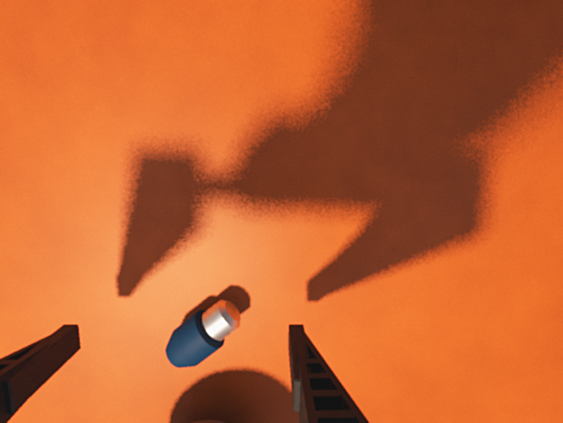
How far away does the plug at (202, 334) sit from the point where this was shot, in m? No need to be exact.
0.13 meters.
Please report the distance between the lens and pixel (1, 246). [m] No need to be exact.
0.15 meters.
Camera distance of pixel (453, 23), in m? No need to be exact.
0.13 meters.
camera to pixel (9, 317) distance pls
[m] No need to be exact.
0.15 meters.
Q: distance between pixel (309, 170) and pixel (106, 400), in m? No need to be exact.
0.16 meters.
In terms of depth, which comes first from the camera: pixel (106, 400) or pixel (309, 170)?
Pixel (309, 170).
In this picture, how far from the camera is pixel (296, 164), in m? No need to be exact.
0.14 meters.
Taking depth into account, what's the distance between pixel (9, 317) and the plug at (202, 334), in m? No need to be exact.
0.10 meters.
